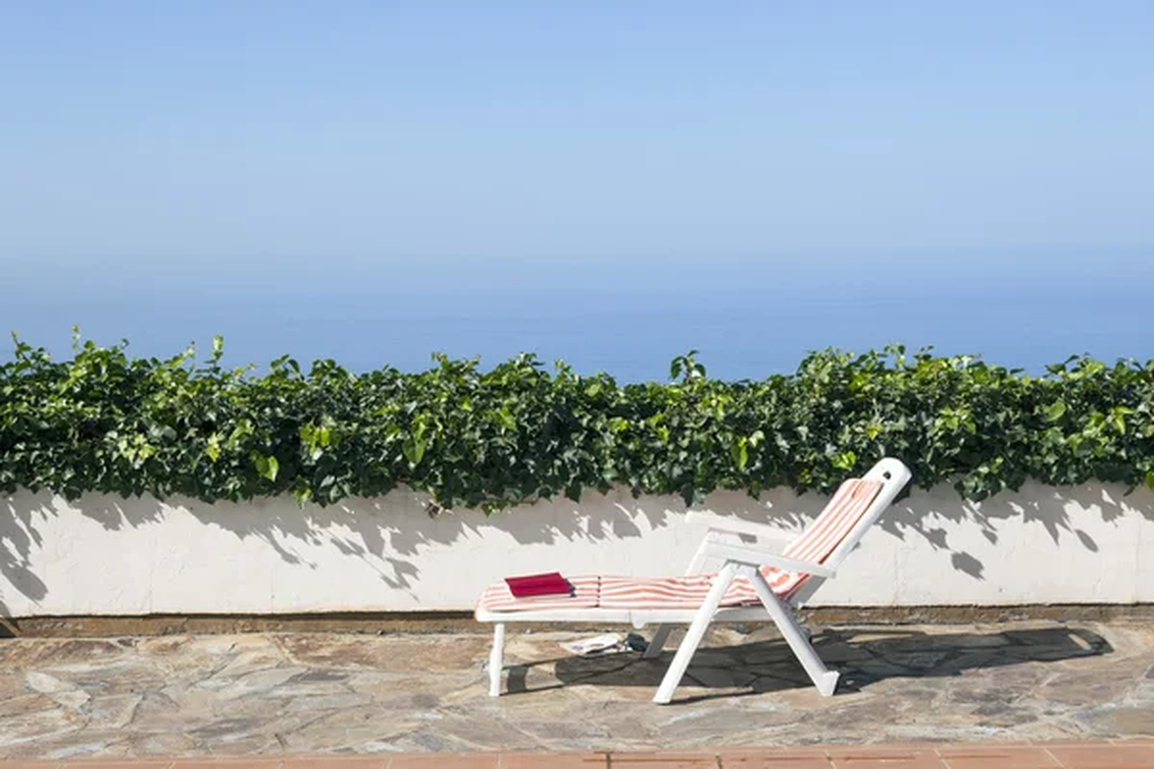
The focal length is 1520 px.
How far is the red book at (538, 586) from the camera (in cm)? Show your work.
Edges: (506, 587), (571, 584)
Physical size: about 27.0 cm
Apparent size = sqrt((571 - 506)^2 + (587 - 584)^2) = 65 px
Depth = focal length * physical size / apparent size = 1520 * 27.0 / 65 = 631.4 cm
